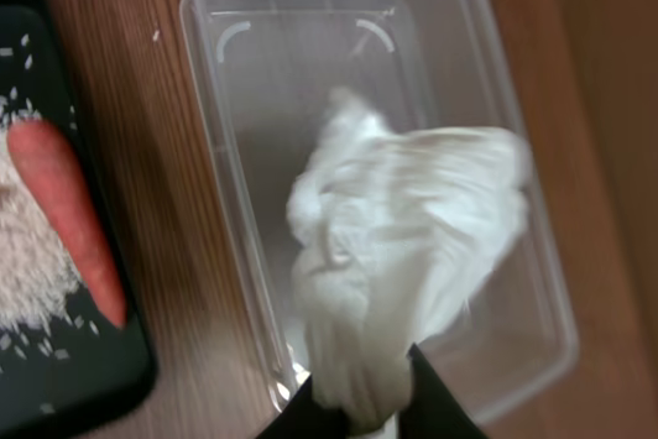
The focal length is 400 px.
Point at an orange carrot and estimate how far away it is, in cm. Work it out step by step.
Pixel: (41, 152)
Endpoints: (21, 122), (124, 296)
Apparent span = √((124 − 21)² + (296 − 122)²) = 202 px
Physical span ≈ 11.3 cm
Depth = focal length × physical span ÷ apparent span = 400 × 11.3 ÷ 202 = 22.4 cm
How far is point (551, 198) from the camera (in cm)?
41.1
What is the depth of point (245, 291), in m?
0.285
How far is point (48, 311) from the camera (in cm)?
23.7
